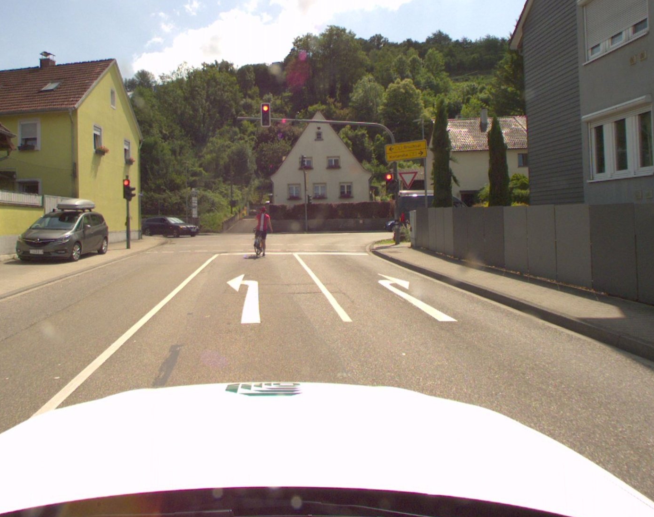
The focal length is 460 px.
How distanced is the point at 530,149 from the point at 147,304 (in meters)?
13.4

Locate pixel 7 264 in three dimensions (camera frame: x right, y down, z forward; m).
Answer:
(-9.57, 0.23, 12.44)

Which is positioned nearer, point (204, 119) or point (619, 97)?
point (619, 97)

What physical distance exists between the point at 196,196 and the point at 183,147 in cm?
2361

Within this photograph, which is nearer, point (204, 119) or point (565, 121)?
point (565, 121)

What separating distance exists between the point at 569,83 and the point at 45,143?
1968 centimetres

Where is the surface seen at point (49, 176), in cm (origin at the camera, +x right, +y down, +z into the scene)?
(-1228, -349, 1832)

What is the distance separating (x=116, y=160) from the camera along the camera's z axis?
74.5 feet

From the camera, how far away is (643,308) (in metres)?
7.07

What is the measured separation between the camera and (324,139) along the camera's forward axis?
149 ft

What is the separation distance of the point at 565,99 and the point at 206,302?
1195cm

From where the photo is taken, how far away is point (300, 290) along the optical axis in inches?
346

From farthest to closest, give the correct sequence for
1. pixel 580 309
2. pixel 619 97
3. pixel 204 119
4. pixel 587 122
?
pixel 204 119 > pixel 587 122 > pixel 619 97 > pixel 580 309

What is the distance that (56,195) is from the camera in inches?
733

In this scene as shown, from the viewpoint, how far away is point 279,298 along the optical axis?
313 inches

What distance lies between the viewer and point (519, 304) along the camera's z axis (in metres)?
7.74

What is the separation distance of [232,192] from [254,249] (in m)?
32.2

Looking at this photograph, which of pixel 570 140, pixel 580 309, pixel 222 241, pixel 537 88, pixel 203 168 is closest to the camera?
pixel 580 309

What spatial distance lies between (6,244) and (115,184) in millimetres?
9644

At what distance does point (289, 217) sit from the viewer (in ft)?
134

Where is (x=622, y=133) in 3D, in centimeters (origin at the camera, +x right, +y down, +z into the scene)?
(619, -270, 1070)

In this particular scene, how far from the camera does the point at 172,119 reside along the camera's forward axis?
70.3 meters

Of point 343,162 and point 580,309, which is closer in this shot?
point 580,309
